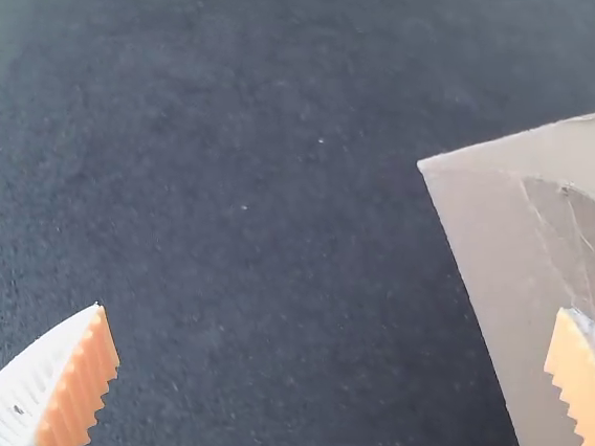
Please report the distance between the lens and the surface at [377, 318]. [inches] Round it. 11 inches
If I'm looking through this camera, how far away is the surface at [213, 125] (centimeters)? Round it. 33 centimeters
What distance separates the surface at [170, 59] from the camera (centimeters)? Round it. 35 centimeters
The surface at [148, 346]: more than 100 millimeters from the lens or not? yes
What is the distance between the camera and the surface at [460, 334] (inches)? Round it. 11 inches
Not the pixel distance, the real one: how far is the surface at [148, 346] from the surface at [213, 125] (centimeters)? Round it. 13 centimeters
